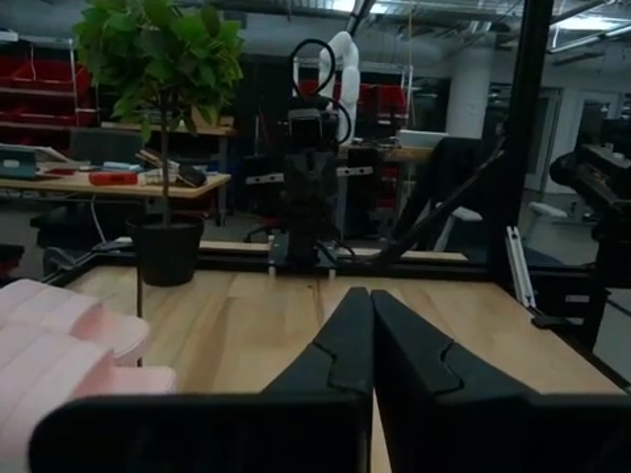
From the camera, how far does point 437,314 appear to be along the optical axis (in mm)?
632

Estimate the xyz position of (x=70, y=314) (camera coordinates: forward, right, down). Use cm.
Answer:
(37.3, -21.2, 6.8)

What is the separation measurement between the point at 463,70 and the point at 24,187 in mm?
4311

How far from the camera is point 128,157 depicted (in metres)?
2.791

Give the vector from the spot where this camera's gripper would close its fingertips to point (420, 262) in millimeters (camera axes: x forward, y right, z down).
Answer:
(723, 192, 31)

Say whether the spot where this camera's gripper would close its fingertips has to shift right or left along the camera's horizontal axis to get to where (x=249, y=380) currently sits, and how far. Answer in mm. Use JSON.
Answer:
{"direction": "left", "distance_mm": 84}

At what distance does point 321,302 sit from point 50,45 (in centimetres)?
443.8

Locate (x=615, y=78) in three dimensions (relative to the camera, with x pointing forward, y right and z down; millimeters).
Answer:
(4669, 3401, -1793)

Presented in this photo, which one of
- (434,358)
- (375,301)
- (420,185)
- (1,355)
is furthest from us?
(420,185)

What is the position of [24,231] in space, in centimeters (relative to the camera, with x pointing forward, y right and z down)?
(289.2, -194.5, -2.9)

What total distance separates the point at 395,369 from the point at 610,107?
19.348ft

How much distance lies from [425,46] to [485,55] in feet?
2.195

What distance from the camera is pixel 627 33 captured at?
14.954 feet

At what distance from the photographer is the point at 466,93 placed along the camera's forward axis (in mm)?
4682

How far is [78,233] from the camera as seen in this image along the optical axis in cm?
263.7

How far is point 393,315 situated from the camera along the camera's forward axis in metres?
0.088

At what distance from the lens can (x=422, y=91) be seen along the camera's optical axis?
15.604 feet

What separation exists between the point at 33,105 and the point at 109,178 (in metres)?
2.398

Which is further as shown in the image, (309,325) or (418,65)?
(418,65)

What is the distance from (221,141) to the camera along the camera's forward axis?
4549 millimetres

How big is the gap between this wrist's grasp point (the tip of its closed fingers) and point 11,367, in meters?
0.275

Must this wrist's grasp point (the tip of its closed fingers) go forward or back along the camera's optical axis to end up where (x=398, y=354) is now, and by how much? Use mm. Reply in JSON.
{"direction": "back", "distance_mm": 34}

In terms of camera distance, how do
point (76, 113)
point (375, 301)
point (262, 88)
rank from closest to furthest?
point (375, 301) → point (76, 113) → point (262, 88)

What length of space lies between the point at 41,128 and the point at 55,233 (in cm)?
155.0

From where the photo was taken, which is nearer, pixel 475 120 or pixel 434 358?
pixel 434 358

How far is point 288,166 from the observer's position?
567mm

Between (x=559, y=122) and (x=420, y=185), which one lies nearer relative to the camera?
(x=420, y=185)
